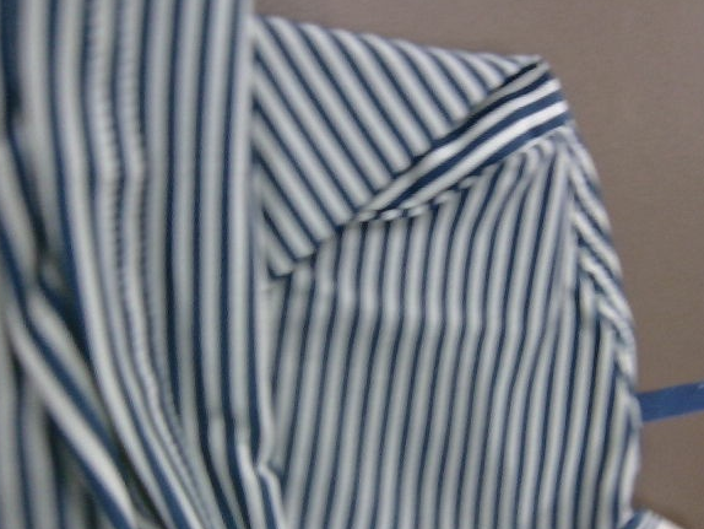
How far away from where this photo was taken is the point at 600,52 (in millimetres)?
172

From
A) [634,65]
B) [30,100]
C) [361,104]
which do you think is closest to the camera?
[30,100]

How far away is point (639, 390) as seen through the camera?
17.6cm

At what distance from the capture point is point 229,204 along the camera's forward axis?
0.14 metres

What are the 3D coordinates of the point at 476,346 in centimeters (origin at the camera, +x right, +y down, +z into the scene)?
(3.5, 2.3, 15.8)

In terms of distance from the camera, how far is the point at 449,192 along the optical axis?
0.15m

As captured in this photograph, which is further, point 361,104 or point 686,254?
point 686,254

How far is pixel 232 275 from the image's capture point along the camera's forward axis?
13.9 centimetres

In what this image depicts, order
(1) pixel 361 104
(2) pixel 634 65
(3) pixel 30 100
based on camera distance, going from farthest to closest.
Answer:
(2) pixel 634 65 → (1) pixel 361 104 → (3) pixel 30 100

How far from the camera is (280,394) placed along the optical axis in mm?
146

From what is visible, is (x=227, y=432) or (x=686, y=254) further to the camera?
(x=686, y=254)

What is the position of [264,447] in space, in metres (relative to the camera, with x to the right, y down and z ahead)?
(-0.022, 0.046, 0.143)

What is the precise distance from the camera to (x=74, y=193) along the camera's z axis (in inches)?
5.06

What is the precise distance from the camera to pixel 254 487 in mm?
142

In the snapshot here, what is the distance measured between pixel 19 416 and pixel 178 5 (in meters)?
0.10

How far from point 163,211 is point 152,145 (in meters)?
0.02

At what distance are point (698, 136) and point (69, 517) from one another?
209 mm

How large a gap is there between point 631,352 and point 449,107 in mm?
91

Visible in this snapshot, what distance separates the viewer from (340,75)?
14.5 cm

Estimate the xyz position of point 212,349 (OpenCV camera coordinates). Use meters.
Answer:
(-0.034, 0.021, 0.138)

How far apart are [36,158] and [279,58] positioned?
0.199 ft

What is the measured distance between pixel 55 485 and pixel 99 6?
0.11 m
